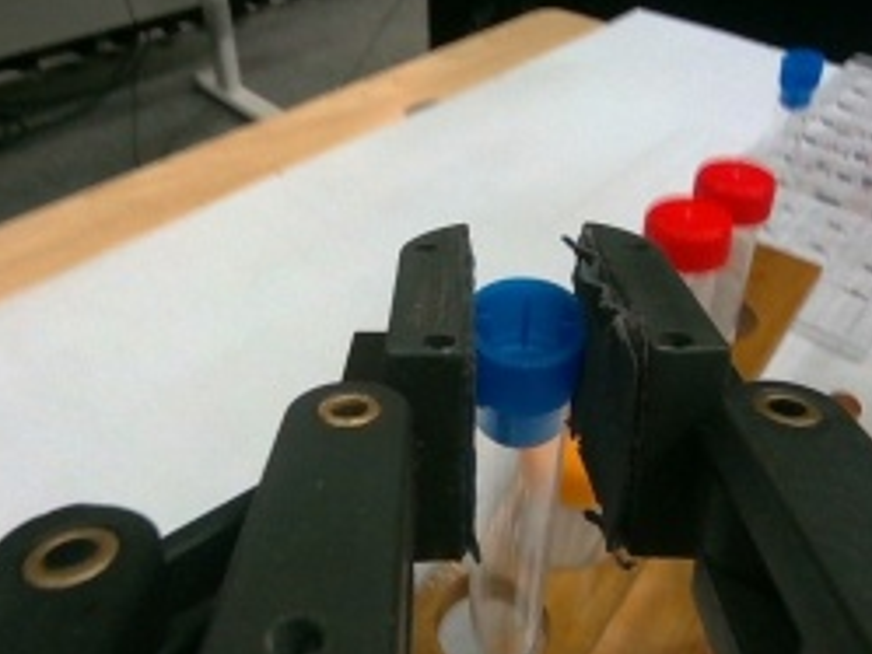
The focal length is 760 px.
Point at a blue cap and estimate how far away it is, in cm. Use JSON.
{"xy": [530, 320], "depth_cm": 9.0}
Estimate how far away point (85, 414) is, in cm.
30.5
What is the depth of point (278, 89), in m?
1.981
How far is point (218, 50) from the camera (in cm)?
183.0
